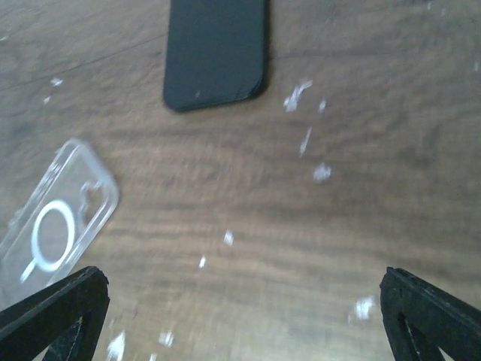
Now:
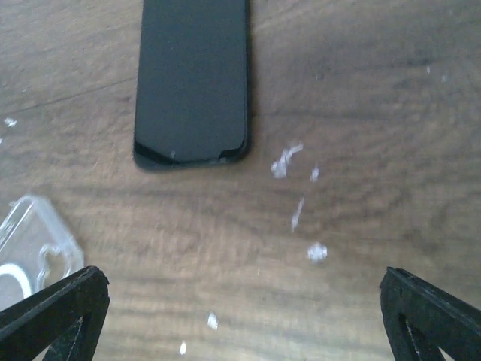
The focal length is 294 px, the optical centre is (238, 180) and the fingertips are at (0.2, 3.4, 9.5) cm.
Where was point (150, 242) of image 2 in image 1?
[176, 174]
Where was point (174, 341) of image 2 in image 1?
[195, 257]
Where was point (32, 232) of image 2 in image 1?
[76, 172]
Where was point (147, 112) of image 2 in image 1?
[176, 61]
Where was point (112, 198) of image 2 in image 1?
[143, 140]
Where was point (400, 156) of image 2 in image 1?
[399, 85]
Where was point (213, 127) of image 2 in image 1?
[232, 69]
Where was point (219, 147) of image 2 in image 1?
[237, 85]
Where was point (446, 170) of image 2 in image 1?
[439, 94]
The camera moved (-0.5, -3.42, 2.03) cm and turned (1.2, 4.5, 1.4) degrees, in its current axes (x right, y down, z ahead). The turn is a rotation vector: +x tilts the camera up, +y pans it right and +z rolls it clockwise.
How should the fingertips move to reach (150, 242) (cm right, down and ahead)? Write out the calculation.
In image 1: (176, 174)
Lens distortion: small
Without the rotation = (176, 174) rotated by (-1.2, -4.5, -1.4) degrees = (151, 182)
Shift in y = 182 - 242 = -60 px
Pixels from centre = 182 - 180 = 2 px
Depth = (focal length × move down - pixels from centre × move ahead) / shift = (294 × (-3.42) - 2 × 2.03) / (-60) = (-1005.48 - 4.06) / (-60) = -1009.54 / (-60) = 16.8 cm
Right of the camera = (x - centre x) × depth / focal length = (150 - 238) × 16.8 / 294 = -5.0 cm
Down from the camera = (y - centre y) × depth / focal length = (242 - 180) × 16.8 / 294 = 3.5 cm
From the fingertips = (right, down, depth) - fingertips = (-5.0, 3.5, 16.8) - (0.2, 3.4, 9.5) = (-5.2, 0.1, 7.3) cm
Would closing now pinch that exact spot? no
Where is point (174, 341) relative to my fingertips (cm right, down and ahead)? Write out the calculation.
In image 1: (195, 257)
Lens distortion: small
Without the rotation = (195, 257) rotated by (-1.2, -4.5, -1.4) degrees = (173, 266)
Shift in y = 266 - 341 = -75 px
Pixels from centre = 266 - 180 = 86 px
Depth = (focal length × move down - pixels from centre × move ahead) / shift = (294 × (-3.42) - 86 × 2.03) / (-75) = (-1005.48 - 174.58) / (-75) = -1180.06 / (-75) = 15.7 cm
Right of the camera = (x - centre x) × depth / focal length = (174 - 238) × 15.7 / 294 = -3.4 cm
Down from the camera = (y - centre y) × depth / focal length = (341 - 180) × 15.7 / 294 = 8.6 cm
From the fingertips = (right, down, depth) - fingertips = (-3.4, 8.6, 15.7) - (0.2, 3.4, 9.5) = (-3.6, 5.2, 6.2) cm
Would closing now pinch that exact spot? no
